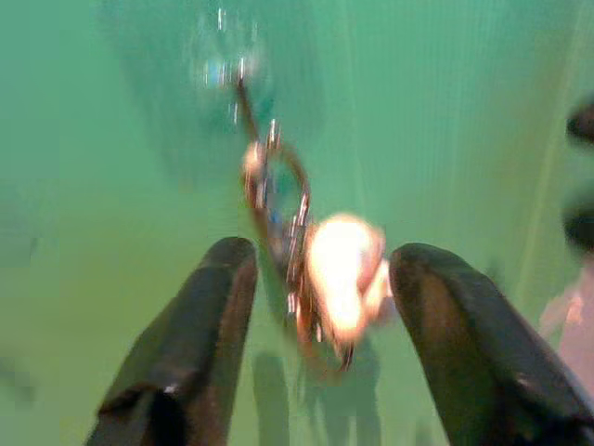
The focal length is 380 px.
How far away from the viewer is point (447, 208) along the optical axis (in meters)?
0.137

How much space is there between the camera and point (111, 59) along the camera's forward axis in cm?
9.8

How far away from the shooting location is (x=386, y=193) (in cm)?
12.7

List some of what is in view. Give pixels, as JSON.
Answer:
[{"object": "key ring", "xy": [277, 199]}]

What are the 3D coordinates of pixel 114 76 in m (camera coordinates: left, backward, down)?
(0.049, -0.100, -0.039)

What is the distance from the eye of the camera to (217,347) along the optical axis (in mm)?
63

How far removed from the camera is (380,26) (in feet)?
0.344

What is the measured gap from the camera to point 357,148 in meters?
0.119

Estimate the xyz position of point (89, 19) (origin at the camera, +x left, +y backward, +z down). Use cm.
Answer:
(5.2, -9.3, -5.1)

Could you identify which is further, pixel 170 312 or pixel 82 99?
pixel 82 99

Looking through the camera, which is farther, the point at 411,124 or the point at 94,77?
the point at 411,124

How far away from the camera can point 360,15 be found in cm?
10.2

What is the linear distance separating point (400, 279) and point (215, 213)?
0.059 m

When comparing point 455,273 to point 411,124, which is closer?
point 455,273

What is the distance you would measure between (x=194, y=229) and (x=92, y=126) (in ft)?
0.131

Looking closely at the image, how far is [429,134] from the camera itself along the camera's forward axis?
0.408 ft

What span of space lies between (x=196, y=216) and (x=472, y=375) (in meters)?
0.086

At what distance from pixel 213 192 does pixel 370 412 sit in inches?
5.53
